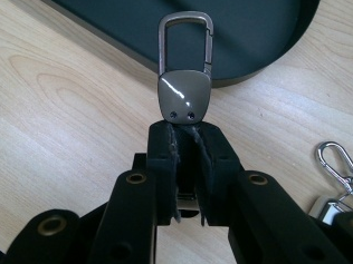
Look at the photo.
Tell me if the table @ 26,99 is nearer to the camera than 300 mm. Yes
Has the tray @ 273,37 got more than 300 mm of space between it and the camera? No
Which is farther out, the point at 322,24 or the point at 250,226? The point at 322,24
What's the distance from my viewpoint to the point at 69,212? 62 mm
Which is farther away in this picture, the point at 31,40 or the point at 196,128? The point at 31,40
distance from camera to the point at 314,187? 199 mm
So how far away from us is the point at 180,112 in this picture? 100 mm
